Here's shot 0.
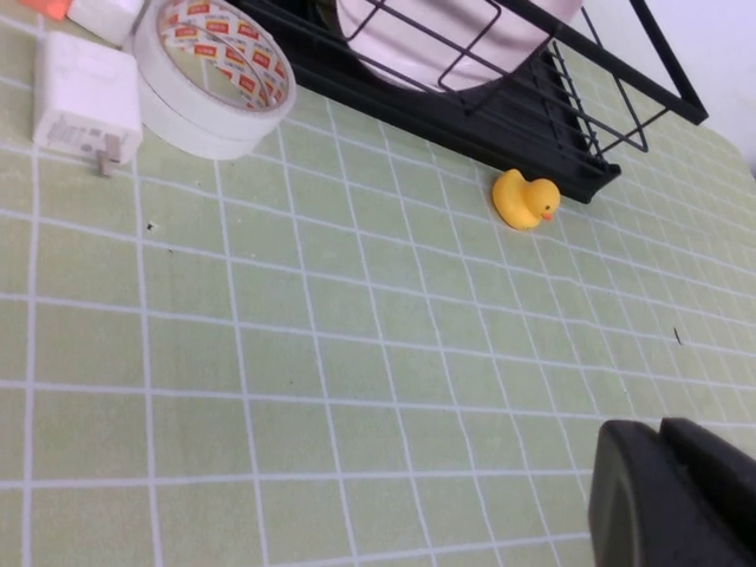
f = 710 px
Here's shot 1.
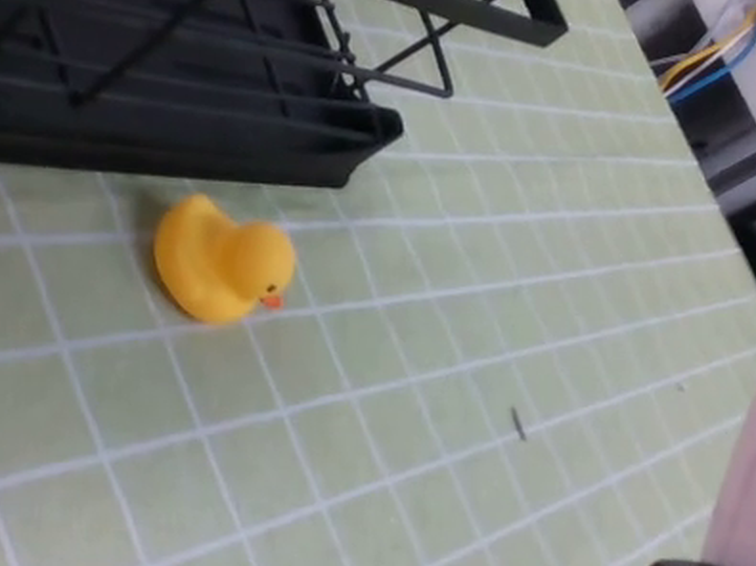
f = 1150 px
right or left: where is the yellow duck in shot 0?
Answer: Right
